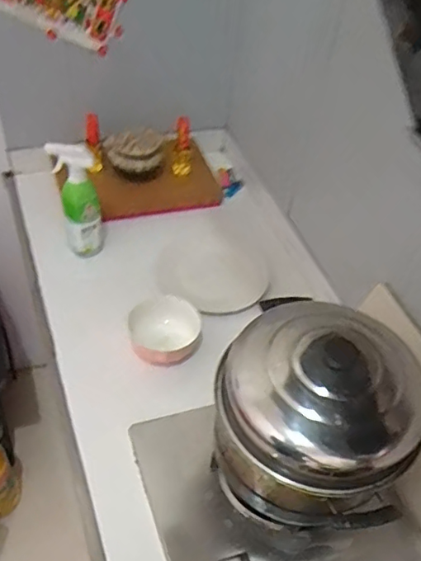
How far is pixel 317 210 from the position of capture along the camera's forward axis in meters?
1.128

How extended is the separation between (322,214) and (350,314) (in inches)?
17.75

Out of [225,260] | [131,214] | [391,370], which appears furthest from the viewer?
[131,214]

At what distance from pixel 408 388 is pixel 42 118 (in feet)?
3.222

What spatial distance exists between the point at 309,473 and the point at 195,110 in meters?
1.028

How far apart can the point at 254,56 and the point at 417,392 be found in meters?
0.972

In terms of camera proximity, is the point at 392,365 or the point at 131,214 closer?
the point at 392,365

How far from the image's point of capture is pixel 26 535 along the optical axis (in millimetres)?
1398

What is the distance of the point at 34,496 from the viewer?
59.28 inches

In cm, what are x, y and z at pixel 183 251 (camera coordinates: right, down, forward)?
(-6.0, -5.9, 121.6)

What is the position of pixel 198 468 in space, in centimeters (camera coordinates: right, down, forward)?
(-2.1, 32.5, 89.3)

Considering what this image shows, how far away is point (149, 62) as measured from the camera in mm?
1302

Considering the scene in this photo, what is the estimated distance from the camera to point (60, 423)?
5.377ft

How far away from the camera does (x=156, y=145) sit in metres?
1.267

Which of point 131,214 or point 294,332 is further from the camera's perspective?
point 131,214

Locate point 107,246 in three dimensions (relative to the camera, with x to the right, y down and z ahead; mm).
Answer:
(-226, -70, 1212)

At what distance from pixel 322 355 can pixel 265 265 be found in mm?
492

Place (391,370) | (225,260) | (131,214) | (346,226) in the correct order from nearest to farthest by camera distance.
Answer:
(391,370), (346,226), (225,260), (131,214)

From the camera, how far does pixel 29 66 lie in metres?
1.160

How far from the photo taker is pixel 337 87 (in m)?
1.054

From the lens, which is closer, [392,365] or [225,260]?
[392,365]

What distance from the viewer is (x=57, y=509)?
56.87 inches

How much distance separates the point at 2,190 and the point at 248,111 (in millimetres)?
625
